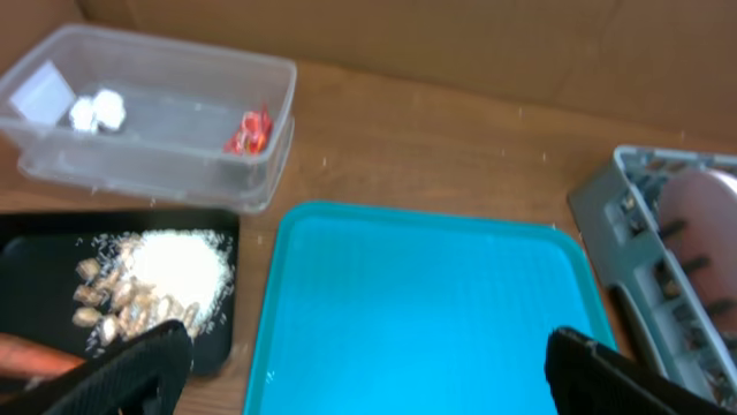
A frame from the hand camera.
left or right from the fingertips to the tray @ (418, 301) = right
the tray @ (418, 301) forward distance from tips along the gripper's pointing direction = 28.5 cm
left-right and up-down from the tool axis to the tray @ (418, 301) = right by 5.8 cm / down by 22.6 cm
